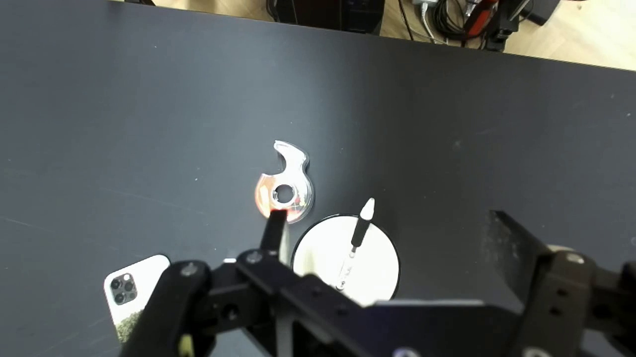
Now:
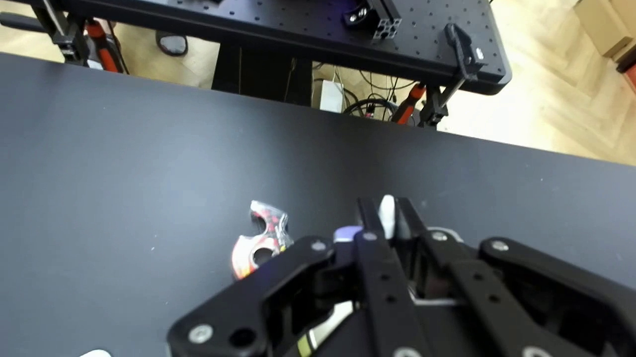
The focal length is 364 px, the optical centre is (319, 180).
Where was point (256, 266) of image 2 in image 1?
[277, 202]
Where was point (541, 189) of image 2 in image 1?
[623, 128]
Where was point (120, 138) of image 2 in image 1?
[171, 75]
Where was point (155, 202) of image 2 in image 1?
[200, 136]
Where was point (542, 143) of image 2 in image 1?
out of view
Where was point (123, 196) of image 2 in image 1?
[175, 131]
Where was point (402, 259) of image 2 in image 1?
on the gripper
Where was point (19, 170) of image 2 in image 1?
[99, 107]
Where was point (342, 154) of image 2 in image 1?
[376, 87]
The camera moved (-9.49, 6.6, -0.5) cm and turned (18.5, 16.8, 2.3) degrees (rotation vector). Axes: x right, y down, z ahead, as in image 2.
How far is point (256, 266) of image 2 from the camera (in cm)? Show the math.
In image 1: (277, 202)
Lens distortion: small
Without the rotation = (277, 202) rotated by (-18.5, -16.8, -2.3) degrees = (156, 340)
Parallax in x = 156 - 256 = -100 px
Pixels from centre = 156 - 319 = -163 px
Depth = (focal length * move right - pixels from centre * move ahead) / parallax = (364 * (-9.49) - (-163) * (-0.5)) / (-100) = (-3454.36 - 81.5) / (-100) = -3535.86 / (-100) = 35.4 cm
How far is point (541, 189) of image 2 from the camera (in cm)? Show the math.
In image 1: (623, 128)
Lens distortion: small
Without the rotation = (623, 128) rotated by (-18.5, -16.8, -2.3) degrees = (474, 238)
Parallax in x = 474 - 541 = -67 px
Pixels from centre = 474 - 319 = 155 px
Depth = (focal length * move right - pixels from centre * move ahead) / parallax = (364 * (-9.49) - 155 * (-0.5)) / (-67) = (-3454.36 - (-77.5)) / (-67) = -3376.86 / (-67) = 50.4 cm
